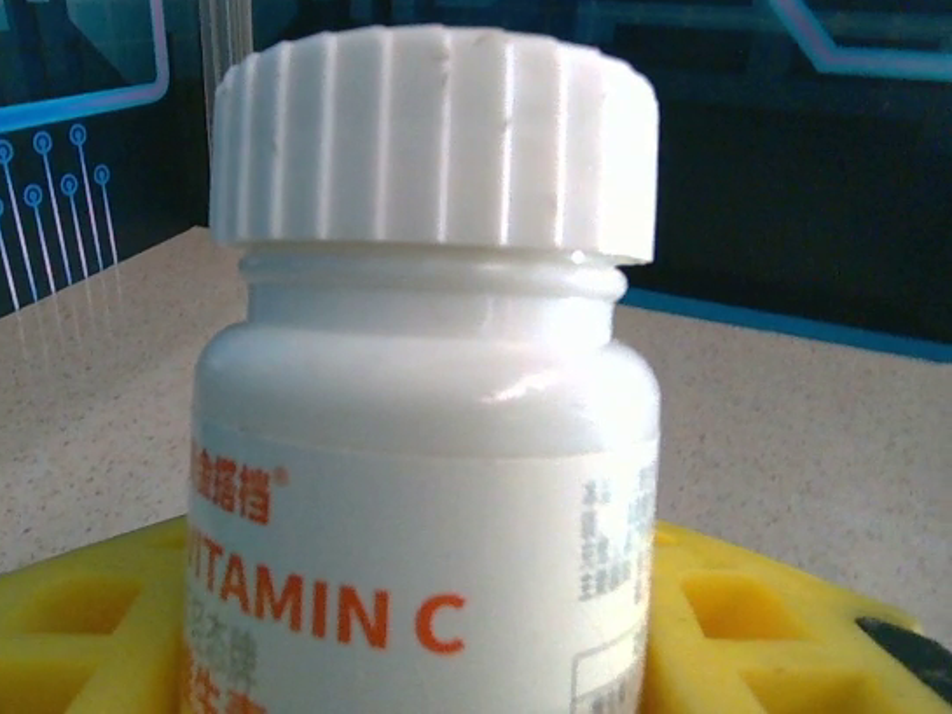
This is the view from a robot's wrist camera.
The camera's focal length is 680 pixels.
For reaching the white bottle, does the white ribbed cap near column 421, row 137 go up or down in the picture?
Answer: down
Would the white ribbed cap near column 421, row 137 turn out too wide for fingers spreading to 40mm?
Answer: no
